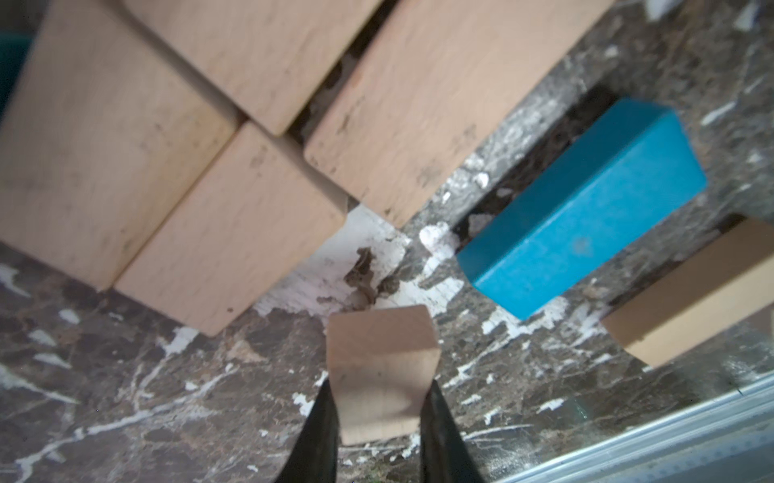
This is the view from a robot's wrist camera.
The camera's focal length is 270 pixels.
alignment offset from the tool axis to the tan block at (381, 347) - 0.1 cm right, then 3.2 cm up
